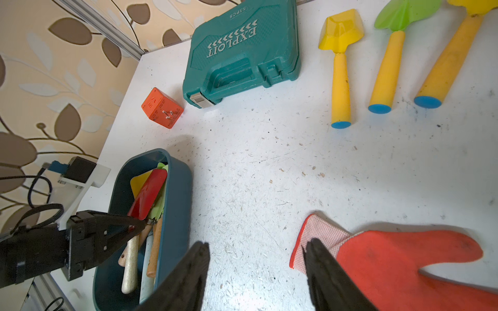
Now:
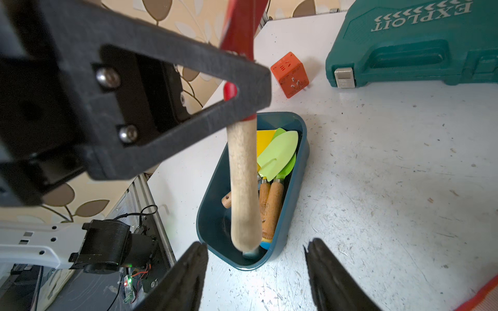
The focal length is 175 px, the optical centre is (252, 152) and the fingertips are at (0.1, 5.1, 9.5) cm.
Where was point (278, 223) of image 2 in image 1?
[159, 259]
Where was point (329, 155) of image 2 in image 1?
[208, 171]
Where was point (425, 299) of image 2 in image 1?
[279, 259]
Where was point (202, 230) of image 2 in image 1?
[100, 302]
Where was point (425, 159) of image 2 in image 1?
[264, 150]
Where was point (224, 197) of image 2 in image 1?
[120, 257]
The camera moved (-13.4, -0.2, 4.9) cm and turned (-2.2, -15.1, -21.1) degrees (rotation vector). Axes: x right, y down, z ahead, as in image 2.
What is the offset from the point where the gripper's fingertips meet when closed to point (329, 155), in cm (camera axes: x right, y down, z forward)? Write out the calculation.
Same point in image 1: (208, 171)
Lens distortion: small
Corrected for the turn = (208, 171) rotated by (2.2, 15.1, 21.1) degrees = (252, 156)
Disparity in x = 252 - 329 = -77 px
Pixels from centre = 252 - 252 = 0 px
Depth = (focal length * move right - pixels from centre * move ahead) / disparity = (175 * (-13.4) - 0 * 4.9) / (-77) = (-2345 - 0) / (-77) = -2345 / (-77) = 30.5 cm
Right of the camera = (x - centre x) * depth / focal length = (329 - 252) * 30.5 / 175 = 13.4 cm
Down from the camera = (y - centre y) * depth / focal length = (155 - 152) * 30.5 / 175 = 0.5 cm
From the fingertips = (right, down, depth) - fingertips = (13.4, 0.5, 30.5) - (0.1, 5.1, 9.5) = (13.3, -4.6, 21.0) cm
Would closing now pinch that exact spot? no
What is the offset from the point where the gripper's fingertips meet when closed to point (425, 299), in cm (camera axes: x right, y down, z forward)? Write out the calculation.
Same point in image 1: (279, 259)
Lens distortion: small
Corrected for the turn = (279, 259) rotated by (2.2, 15.1, 21.1) degrees = (285, 266)
Disparity in x = 285 - 425 = -140 px
Pixels from centre = 285 - 252 = 33 px
Depth = (focal length * move right - pixels from centre * move ahead) / disparity = (175 * (-13.4) - 33 * 4.9) / (-140) = (-2345 - 161.7) / (-140) = -2506.7 / (-140) = 17.9 cm
Right of the camera: about 17.7 cm
Down from the camera: about 14.2 cm
From the fingertips = (right, down, depth) - fingertips = (17.7, 14.2, 17.9) - (0.1, 5.1, 9.5) = (17.6, 9.1, 8.4) cm
Would closing now pinch that exact spot? no
